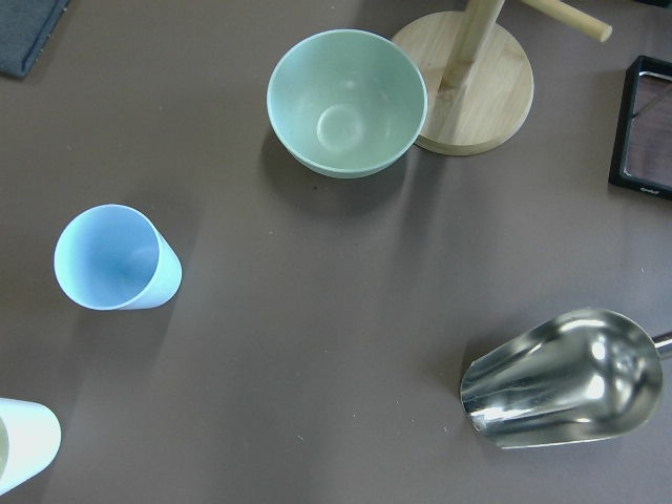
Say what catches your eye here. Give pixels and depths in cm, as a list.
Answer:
- metal scoop [563,378]: 38.4 cm

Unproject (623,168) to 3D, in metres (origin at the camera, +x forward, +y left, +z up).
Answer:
(0.445, -0.263, 0.075)

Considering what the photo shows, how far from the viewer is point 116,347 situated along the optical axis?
0.41 meters

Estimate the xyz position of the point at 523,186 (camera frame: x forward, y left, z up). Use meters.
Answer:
(0.450, -0.172, 0.059)

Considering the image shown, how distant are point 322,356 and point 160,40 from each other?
0.35 metres

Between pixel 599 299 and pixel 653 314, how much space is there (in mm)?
48

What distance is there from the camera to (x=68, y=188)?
0.45 m

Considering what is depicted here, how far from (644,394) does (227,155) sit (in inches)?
15.82

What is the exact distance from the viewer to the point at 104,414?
0.40 metres

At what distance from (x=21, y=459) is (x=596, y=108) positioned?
564 millimetres

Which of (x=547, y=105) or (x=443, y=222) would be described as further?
(x=547, y=105)

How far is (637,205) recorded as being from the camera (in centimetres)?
44.6

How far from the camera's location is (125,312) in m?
0.42

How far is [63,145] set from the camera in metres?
0.46

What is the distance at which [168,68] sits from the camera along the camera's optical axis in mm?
478

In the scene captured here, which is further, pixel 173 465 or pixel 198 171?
pixel 198 171

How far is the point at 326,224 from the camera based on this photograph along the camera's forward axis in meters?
0.44

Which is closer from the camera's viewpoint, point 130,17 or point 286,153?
point 286,153
